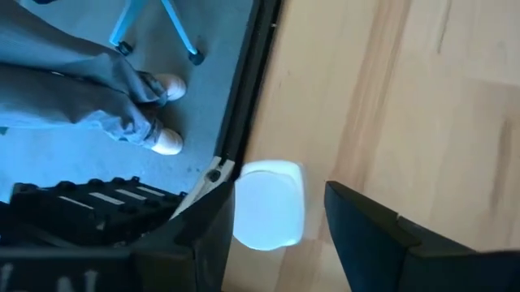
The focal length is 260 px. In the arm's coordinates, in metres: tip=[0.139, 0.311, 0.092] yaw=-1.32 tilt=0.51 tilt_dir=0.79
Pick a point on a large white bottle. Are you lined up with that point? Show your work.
Large white bottle: at (270, 202)
Going straight down, the gripper lands at: (289, 187)
Error right in the image ≈ -0.008 m
Error up in the image ≈ -0.006 m
Image right, in the arm's axes = (cos(yaw), sin(yaw)) = (cos(-1.32), sin(-1.32)) = (0.248, -0.969)
Image up, in the arm's axes = (-sin(yaw), cos(yaw)) = (0.969, 0.248)
Move = error right * image right + error up * image up = -0.008 * (0.248, -0.969) + (-0.006) * (0.969, 0.248) = (-0.008, 0.006) m
New position = tip + move = (0.139, 0.311) + (-0.008, 0.006) = (0.131, 0.317) m
Length of the move = sqrt((-0.008)^2 + 0.006^2) = 0.010 m
Lined up (within 0.02 m)? 0.010 < 0.02, so yes
